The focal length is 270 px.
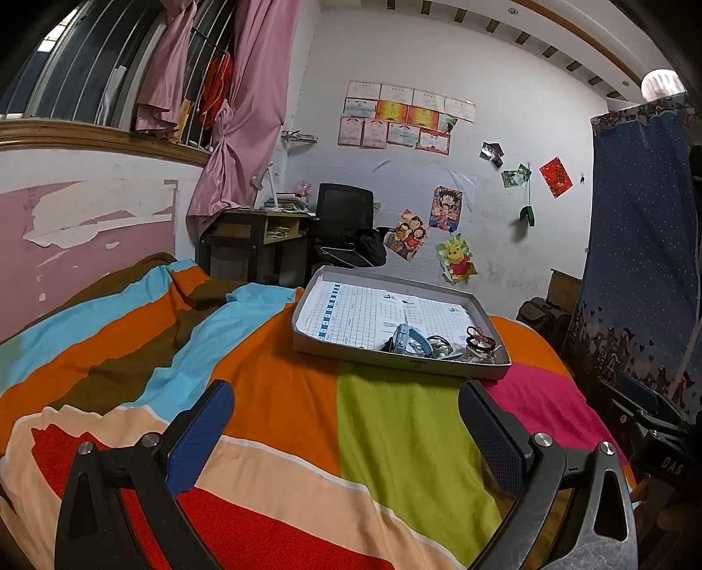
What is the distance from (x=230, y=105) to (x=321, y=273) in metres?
1.314

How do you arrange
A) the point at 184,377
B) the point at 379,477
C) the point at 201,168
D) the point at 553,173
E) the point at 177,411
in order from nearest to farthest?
the point at 379,477
the point at 177,411
the point at 184,377
the point at 201,168
the point at 553,173

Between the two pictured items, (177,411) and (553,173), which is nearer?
(177,411)

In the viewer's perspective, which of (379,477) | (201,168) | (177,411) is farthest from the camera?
(201,168)

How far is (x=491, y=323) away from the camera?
0.460 metres

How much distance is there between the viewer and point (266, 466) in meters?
0.242

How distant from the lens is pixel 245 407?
31.7cm

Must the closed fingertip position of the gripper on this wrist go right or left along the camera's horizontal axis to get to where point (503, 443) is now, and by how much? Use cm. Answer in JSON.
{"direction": "right", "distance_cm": 5.1}

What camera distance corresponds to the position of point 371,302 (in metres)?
0.523

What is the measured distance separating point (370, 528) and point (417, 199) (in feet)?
7.379

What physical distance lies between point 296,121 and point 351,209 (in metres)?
1.031

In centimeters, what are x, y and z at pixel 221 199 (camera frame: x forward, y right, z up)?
(114.0, -61.2, 51.8)

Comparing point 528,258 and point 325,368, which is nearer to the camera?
point 325,368

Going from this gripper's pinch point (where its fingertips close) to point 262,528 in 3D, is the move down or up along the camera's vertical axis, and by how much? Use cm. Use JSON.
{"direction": "down", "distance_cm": 16.8}

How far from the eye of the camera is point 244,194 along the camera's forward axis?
149.4cm

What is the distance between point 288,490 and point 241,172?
5.294 ft

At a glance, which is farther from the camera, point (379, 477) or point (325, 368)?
point (325, 368)

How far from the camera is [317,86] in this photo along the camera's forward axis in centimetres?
184.8

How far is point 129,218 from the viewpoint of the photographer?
70.4 cm

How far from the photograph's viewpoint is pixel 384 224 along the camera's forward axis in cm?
216.9

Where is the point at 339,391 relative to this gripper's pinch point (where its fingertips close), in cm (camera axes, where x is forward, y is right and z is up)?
(22.2, -1.0, -8.0)

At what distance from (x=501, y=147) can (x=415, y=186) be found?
0.933m

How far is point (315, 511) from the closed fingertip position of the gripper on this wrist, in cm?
18.6

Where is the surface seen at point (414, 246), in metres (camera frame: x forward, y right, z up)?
(2.187, 0.569, 0.500)

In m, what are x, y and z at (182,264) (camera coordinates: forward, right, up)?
(0.918, -0.652, 0.166)

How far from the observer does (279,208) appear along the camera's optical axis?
5.298 feet

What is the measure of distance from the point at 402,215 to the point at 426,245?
32.6 cm
